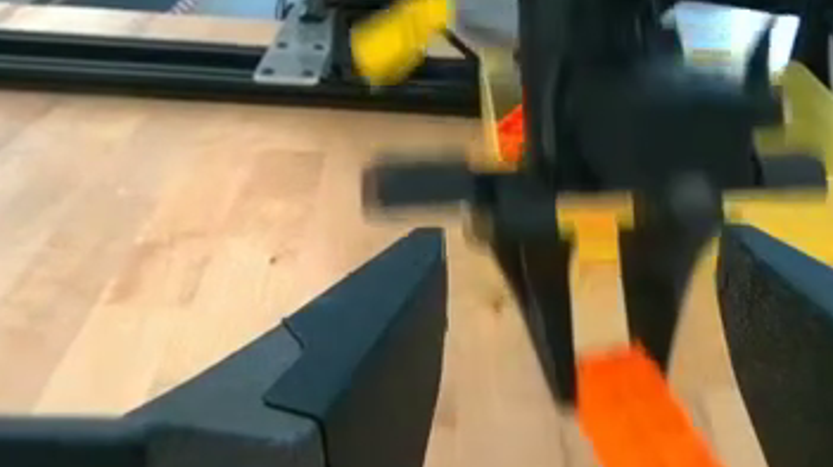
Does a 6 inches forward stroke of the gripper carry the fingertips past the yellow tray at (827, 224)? no
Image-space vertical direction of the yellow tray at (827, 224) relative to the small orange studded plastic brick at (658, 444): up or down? up
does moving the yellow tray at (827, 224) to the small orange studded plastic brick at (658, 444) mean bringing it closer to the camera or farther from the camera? closer
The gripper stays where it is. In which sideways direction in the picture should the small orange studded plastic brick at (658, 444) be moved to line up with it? left
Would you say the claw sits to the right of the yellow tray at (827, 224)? no
